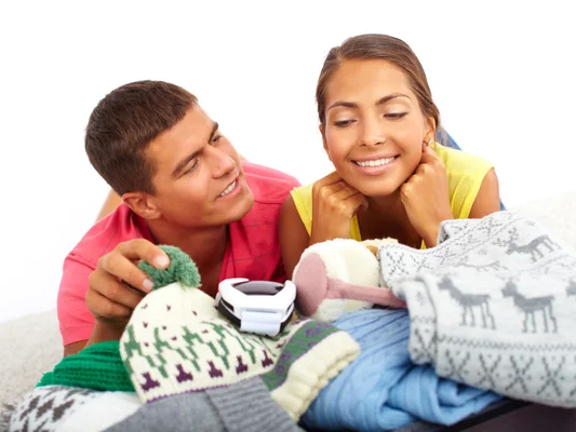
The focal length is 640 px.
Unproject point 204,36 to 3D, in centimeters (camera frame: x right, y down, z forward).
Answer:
(-29, -63, 223)

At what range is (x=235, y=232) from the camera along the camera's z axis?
3.92 feet

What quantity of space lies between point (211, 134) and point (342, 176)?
0.75 feet

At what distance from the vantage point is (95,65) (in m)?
2.16

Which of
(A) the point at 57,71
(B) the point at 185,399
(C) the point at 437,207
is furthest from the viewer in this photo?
(A) the point at 57,71

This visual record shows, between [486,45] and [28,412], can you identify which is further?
[486,45]

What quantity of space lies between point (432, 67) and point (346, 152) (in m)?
1.42

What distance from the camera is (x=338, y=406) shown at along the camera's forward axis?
19.4 inches

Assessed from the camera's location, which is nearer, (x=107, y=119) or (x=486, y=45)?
(x=107, y=119)

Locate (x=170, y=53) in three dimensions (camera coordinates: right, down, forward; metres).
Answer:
(-0.41, -0.56, 2.22)

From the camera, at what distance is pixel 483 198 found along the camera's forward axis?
1.09 meters

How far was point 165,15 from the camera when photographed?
7.12 ft

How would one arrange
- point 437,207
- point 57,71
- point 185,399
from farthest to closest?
point 57,71 → point 437,207 → point 185,399

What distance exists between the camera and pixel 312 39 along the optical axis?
89.7 inches

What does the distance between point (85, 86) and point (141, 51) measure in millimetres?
223

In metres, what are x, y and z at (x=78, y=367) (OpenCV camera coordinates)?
(-0.18, 0.13, 0.55)

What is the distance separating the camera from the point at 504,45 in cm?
228

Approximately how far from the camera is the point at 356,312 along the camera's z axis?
0.62 metres

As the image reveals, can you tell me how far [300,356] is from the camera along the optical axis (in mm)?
517

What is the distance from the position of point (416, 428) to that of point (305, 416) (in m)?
0.09

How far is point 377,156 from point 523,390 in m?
0.55

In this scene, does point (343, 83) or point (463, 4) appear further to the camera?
point (463, 4)

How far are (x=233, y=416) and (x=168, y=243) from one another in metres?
0.74
